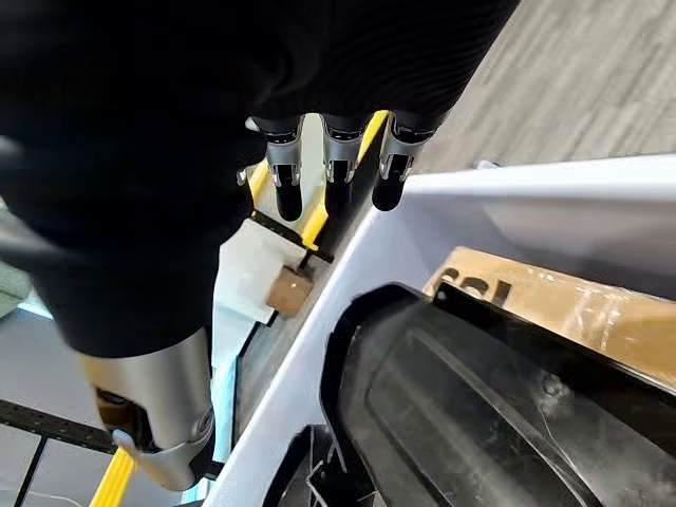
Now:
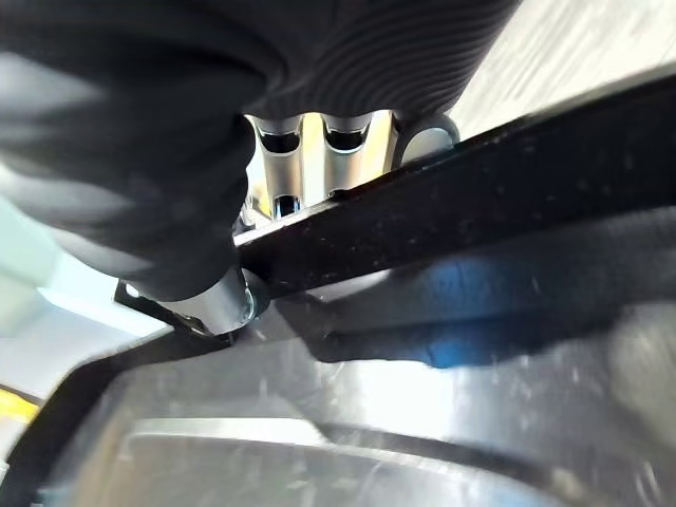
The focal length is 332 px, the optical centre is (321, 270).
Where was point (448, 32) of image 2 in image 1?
on the gripper
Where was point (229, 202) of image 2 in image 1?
on the gripper
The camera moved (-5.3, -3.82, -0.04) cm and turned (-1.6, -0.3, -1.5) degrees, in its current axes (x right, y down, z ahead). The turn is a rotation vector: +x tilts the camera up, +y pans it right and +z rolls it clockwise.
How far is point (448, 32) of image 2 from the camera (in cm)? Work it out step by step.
Match in image 1: it moves with the camera, so can't triangulate
Depth ≈ 6.2 cm
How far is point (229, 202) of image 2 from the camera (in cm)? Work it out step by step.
Match in image 1: it moves with the camera, so can't triangulate
Depth ≈ 7.2 cm
